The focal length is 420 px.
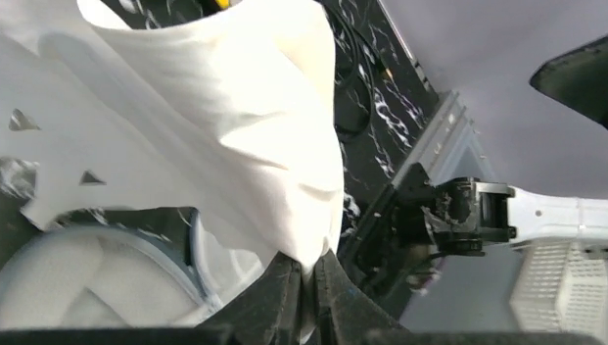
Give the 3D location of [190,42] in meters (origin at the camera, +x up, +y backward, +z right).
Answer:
(0.027, -0.092, -0.024)

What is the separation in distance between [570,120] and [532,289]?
1.005 feet

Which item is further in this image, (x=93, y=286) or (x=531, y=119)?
(x=531, y=119)

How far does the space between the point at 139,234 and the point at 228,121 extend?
28.4 cm

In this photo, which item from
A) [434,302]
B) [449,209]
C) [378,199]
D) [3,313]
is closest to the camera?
[3,313]

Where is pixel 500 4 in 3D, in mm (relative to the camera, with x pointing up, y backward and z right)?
(241, -612, 283)

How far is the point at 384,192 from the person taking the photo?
0.57 meters

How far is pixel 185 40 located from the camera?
9.2 centimetres

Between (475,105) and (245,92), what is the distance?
2.339 feet

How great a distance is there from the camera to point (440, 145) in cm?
67.0

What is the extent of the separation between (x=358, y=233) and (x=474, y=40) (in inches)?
14.58

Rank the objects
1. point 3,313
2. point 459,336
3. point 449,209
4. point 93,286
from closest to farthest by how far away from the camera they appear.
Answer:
point 459,336, point 3,313, point 93,286, point 449,209

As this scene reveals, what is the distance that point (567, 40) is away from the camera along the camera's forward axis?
1.954 feet

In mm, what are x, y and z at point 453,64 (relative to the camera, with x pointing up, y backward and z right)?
(178, -703, 248)

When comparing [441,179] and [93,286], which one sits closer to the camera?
[93,286]

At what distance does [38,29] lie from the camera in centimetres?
12.5

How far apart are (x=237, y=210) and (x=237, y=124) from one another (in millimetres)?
30

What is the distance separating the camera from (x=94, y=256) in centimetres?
30.4

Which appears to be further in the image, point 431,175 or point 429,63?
point 429,63

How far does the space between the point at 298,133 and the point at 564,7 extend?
0.62 m

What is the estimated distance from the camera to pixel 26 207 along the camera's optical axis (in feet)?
1.00

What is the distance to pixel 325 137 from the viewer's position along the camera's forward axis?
0.13m

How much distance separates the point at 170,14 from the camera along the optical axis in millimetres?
409
